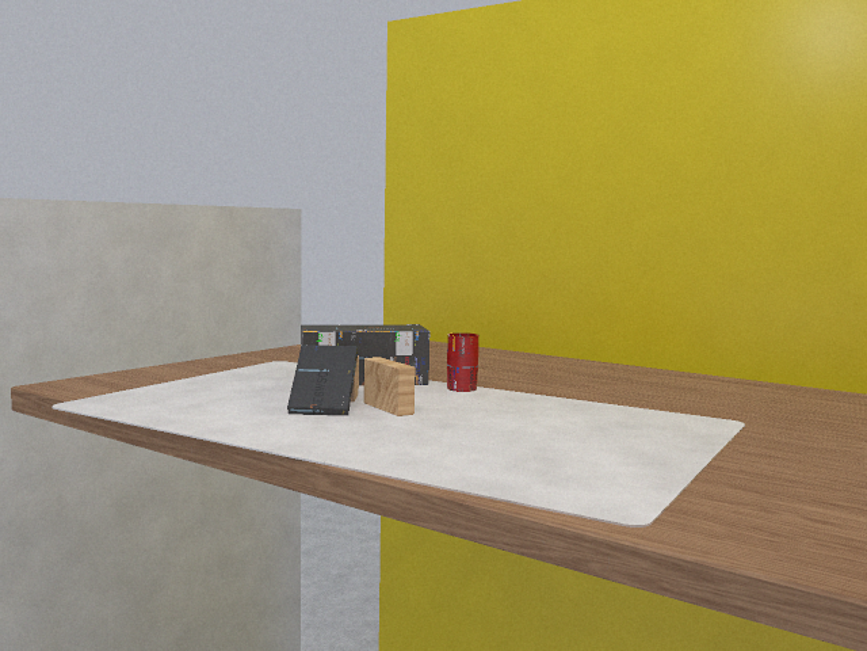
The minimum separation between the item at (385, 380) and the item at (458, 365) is 101 mm.
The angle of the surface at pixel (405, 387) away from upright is 0°.
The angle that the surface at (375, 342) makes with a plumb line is 0°.
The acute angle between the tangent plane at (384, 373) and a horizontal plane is 89°.
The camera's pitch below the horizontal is 7°.
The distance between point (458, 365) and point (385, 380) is 131 mm.
